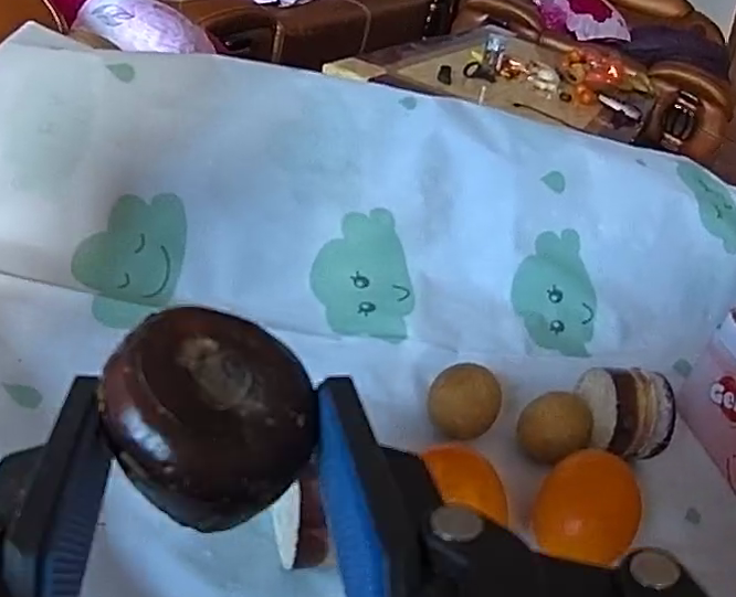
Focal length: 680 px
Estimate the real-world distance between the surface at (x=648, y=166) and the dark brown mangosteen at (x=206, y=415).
The distance separating the surface at (x=648, y=166) and the dark brown mangosteen at (x=206, y=415) is roughly 30.7cm.
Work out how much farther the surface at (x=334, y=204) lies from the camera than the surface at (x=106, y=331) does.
The distance from the camera to the surface at (x=334, y=204) exceeds that to the surface at (x=106, y=331) by 5.9cm.
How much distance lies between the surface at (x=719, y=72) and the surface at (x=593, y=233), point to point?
The Euclidean distance from the surface at (x=719, y=72) to the surface at (x=593, y=233) measures 359.6cm.
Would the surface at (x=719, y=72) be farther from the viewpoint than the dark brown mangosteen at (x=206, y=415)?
yep
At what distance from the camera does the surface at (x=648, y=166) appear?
The surface at (x=648, y=166) lies at roughly 33.8cm from the camera.
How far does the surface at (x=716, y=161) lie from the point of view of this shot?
The estimated depth of the surface at (x=716, y=161) from the camera is 348.8cm.
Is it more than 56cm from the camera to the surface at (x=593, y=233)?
nope
